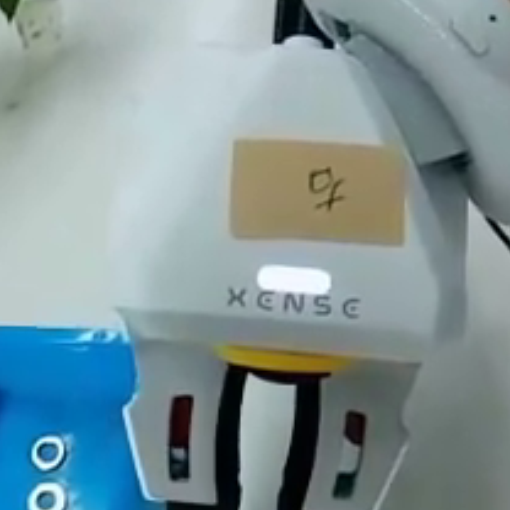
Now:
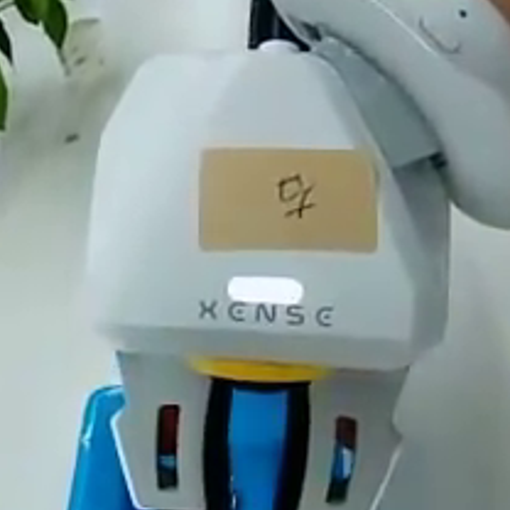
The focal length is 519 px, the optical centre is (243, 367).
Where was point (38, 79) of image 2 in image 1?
out of view
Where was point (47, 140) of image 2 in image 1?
out of view
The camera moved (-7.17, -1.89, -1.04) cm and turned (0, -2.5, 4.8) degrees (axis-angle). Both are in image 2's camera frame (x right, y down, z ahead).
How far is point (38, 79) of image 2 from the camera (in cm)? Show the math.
Match in image 1: out of view, so can't triangulate
Depth by eye ≈ 63.5 cm
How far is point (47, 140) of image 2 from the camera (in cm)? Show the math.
Match in image 1: out of view, so can't triangulate
Depth by eye ≈ 51.3 cm
